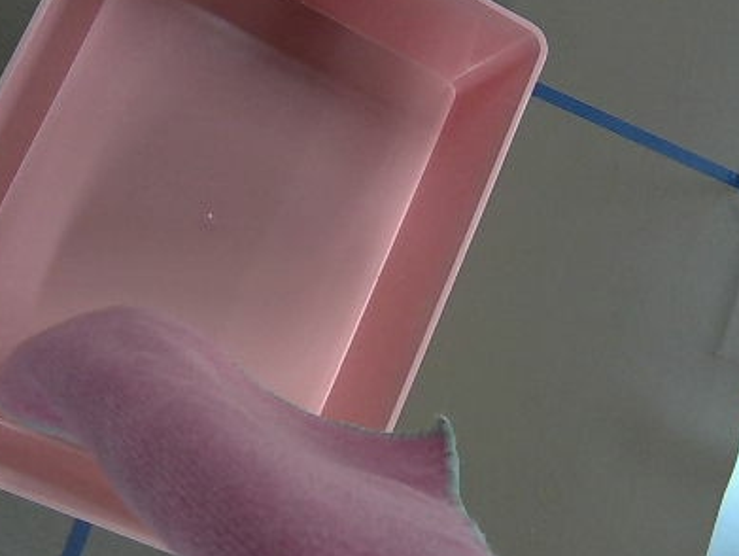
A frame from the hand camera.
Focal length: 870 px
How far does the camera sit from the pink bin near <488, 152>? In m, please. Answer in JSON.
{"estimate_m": 0.485}

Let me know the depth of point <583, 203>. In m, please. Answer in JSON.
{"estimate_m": 0.598}

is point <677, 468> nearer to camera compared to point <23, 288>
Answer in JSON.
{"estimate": false}

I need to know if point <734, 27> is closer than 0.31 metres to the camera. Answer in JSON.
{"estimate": false}

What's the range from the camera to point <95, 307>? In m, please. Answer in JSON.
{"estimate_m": 0.506}

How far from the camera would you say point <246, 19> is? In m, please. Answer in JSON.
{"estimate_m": 0.533}

